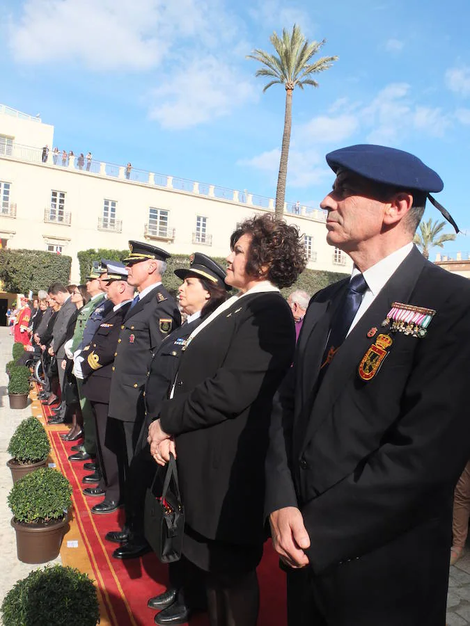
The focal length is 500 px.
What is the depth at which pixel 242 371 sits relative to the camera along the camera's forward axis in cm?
228

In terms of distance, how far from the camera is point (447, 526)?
1.46 m

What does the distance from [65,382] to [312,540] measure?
643 cm

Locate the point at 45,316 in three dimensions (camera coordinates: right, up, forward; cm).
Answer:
(-387, -8, 1022)

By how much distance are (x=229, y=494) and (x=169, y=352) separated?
1325 mm

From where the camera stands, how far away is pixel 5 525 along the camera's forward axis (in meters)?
4.02

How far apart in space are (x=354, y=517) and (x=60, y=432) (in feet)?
20.8

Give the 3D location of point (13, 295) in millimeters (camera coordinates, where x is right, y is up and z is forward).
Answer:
(-14859, 1145, 33594)

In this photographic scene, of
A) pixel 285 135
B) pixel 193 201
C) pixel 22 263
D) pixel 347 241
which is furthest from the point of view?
pixel 193 201

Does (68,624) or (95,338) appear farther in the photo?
(95,338)

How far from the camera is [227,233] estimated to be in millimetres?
41469

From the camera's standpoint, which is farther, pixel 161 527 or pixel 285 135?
pixel 285 135

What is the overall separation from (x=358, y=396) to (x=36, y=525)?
2849 mm

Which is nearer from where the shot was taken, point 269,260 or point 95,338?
point 269,260

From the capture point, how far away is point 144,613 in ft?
9.50

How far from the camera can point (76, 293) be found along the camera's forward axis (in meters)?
7.50

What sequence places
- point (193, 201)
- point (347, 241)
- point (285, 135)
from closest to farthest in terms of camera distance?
point (347, 241)
point (285, 135)
point (193, 201)

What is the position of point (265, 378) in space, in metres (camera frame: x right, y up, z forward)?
(0.14, -0.30, 2.33)

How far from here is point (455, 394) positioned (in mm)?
1314

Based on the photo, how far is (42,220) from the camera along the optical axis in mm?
34250

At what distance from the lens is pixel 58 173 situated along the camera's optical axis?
34531 millimetres

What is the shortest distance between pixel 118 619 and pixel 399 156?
9.20 ft

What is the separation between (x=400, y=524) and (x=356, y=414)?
307 mm
